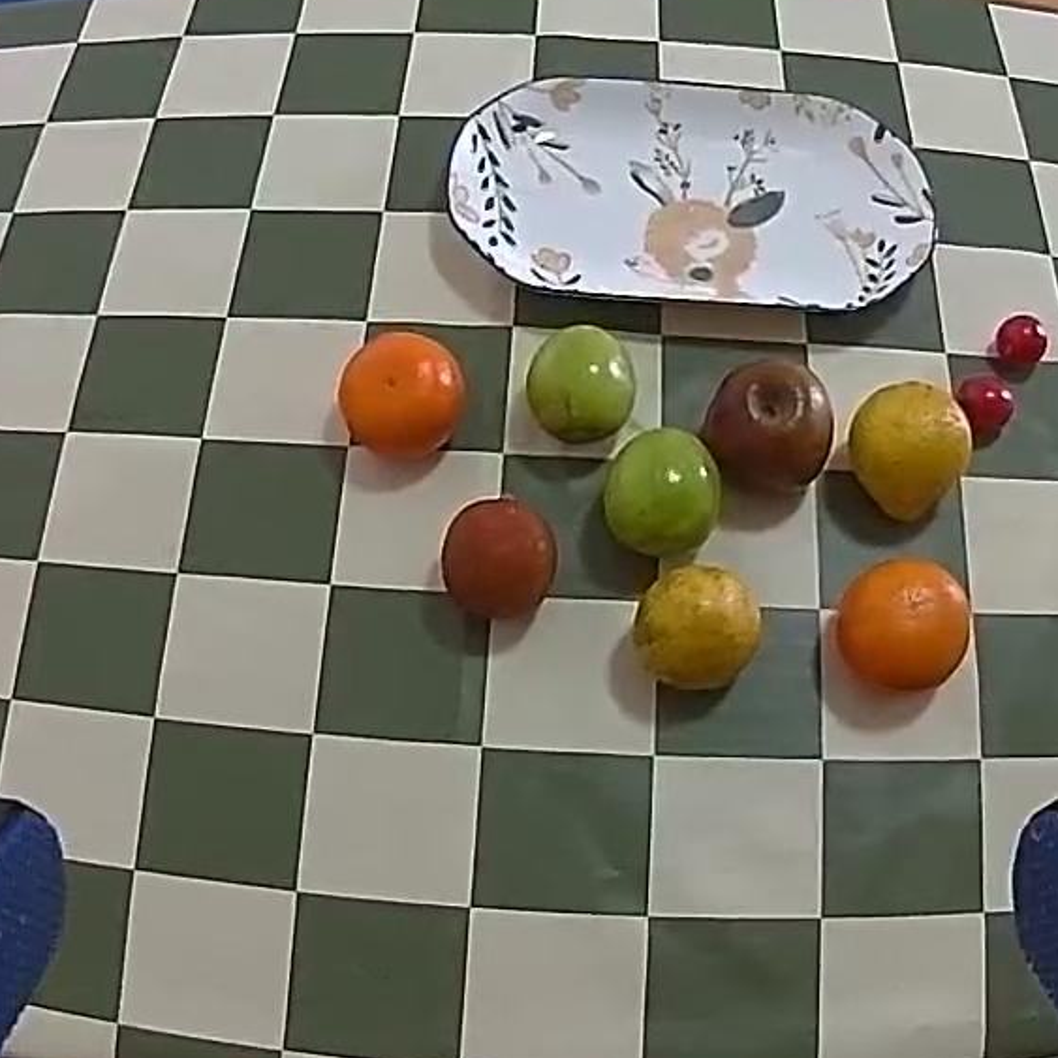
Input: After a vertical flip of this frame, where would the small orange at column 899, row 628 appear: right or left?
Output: Right
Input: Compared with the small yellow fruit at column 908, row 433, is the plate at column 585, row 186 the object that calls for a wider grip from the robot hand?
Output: Yes
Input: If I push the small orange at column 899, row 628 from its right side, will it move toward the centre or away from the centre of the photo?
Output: Toward the centre
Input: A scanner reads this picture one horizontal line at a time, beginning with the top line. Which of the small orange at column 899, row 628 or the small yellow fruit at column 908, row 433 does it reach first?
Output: The small yellow fruit
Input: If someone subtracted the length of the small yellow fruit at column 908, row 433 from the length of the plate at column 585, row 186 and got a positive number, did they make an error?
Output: No
